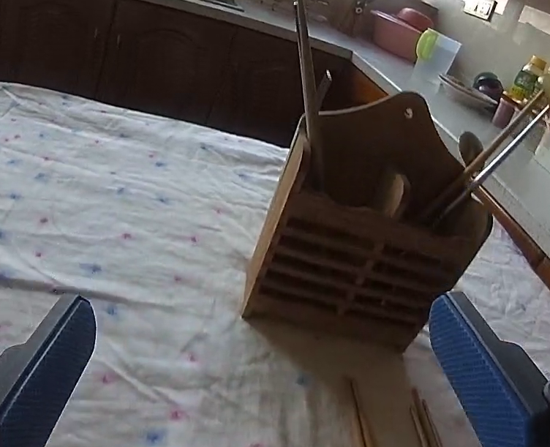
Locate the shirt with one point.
shirt not found
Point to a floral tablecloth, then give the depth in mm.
(36,227), 330 mm
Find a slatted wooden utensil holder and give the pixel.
(365,249)
